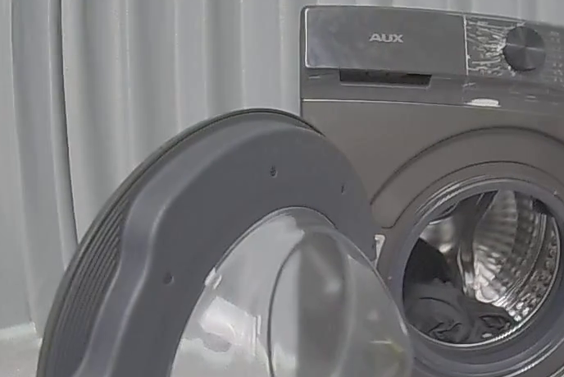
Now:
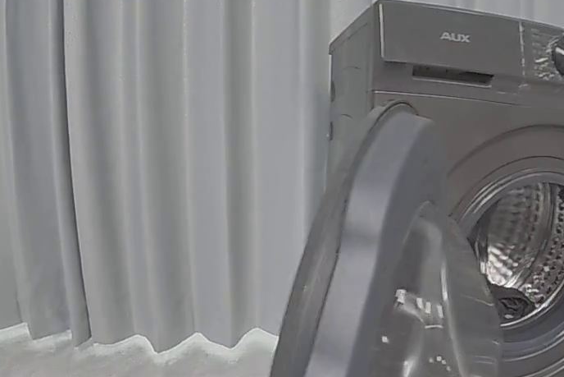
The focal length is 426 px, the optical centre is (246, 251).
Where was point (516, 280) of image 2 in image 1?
[507, 297]
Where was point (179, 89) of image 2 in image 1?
[170, 101]
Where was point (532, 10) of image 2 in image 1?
[530, 6]
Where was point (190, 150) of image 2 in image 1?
hidden
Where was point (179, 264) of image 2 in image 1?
hidden
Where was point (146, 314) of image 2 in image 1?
hidden
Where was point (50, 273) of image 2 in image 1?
[55, 275]
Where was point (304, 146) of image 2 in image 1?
hidden
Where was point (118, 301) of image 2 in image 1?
hidden
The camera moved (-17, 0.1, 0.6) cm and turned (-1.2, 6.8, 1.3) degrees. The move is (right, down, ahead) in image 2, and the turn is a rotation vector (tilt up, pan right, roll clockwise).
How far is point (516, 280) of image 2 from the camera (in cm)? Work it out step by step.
Same point in image 1: (507, 297)
Lens distortion: too large to triangulate
Estimated depth ≈ 86.7 cm
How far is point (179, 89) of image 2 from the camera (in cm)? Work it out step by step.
Same point in image 1: (170, 101)
Lens distortion: too large to triangulate
Estimated depth ≈ 105.9 cm
